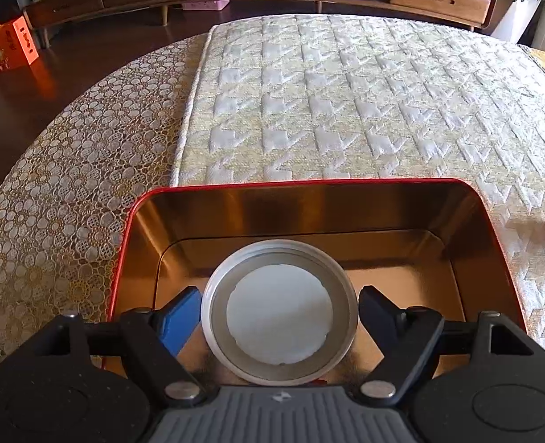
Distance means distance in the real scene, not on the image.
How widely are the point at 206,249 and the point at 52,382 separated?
0.483 ft

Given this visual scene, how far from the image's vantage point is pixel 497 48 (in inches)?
14.83

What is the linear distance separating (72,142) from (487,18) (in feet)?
5.669

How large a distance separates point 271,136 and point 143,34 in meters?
1.562

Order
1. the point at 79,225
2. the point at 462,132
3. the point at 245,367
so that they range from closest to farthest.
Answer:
the point at 245,367 < the point at 79,225 < the point at 462,132

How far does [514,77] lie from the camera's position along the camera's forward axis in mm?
332

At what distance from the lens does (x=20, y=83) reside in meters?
1.309

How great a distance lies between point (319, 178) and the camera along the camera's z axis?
24.1 centimetres

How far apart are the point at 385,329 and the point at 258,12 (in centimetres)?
171.6

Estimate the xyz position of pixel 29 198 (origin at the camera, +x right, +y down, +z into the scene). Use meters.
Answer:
(-0.224, -0.019, 0.247)

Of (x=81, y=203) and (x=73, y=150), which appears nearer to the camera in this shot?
(x=81, y=203)

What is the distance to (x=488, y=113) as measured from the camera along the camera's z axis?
11.21 inches

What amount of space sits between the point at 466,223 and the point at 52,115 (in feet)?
4.804

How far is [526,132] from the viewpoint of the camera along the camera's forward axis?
0.272 meters

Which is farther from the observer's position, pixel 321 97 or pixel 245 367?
pixel 321 97

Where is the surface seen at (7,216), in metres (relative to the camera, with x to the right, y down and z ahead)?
(-0.246, -0.003, 0.238)

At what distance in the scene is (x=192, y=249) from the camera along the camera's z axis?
7.83 inches

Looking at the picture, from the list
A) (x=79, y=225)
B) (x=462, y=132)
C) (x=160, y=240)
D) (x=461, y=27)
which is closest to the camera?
(x=160, y=240)

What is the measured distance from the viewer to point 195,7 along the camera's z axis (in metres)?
1.466

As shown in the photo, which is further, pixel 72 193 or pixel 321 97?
pixel 321 97

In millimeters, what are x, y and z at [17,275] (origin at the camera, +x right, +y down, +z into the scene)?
(-203, 44, 206)

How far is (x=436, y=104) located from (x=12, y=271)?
41.5 centimetres

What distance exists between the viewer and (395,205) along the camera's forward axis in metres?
0.176
